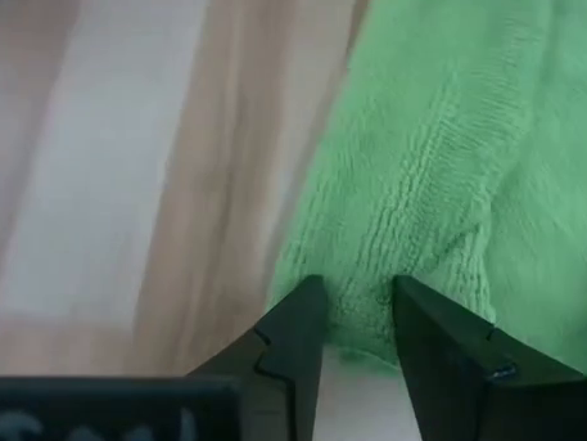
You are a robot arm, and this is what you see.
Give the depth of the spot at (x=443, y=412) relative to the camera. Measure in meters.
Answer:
0.072
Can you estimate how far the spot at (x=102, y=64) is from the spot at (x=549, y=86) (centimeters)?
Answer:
13.4
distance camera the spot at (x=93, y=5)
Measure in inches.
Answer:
4.6
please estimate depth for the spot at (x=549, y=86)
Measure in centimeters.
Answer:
12.6
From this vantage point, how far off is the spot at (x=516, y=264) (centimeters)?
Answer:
11.7
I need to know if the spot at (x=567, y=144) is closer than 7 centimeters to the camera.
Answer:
No.
